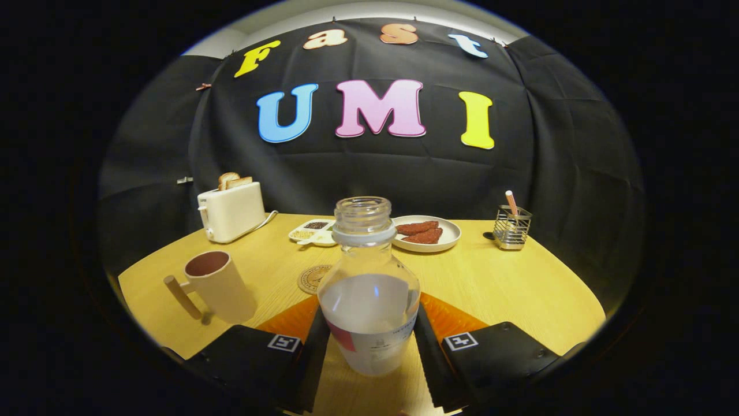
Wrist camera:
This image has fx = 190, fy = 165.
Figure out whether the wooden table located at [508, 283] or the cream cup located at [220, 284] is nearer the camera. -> The cream cup.
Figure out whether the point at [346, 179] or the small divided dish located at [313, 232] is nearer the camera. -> The small divided dish located at [313, 232].
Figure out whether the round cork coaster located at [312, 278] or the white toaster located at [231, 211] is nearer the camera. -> The round cork coaster.
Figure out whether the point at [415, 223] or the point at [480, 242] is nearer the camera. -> The point at [480, 242].
